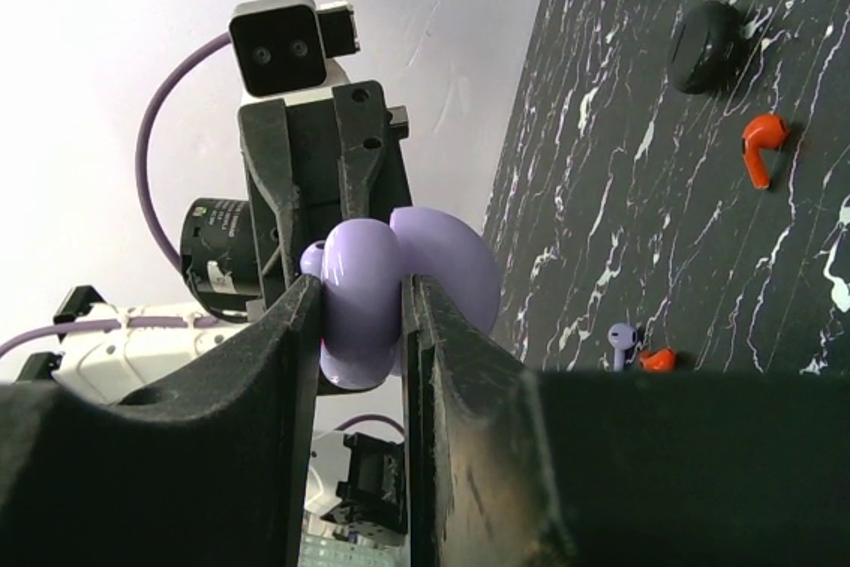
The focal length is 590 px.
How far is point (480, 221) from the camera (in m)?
0.818
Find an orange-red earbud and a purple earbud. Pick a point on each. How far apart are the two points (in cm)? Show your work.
Orange-red earbud: pixel (766, 132), depth ≈ 25.5 cm
Purple earbud: pixel (624, 335), depth ≈ 34.8 cm
Difference in the image plane ≈ 11.0 cm
Depth difference = 34.8 - 25.5 = 9.3 cm
Distance = √(difference in the image plane² + depth difference²) = √(11.0² + 9.3²) = 14.4 cm
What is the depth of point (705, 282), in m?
0.294
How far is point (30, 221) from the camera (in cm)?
79.3
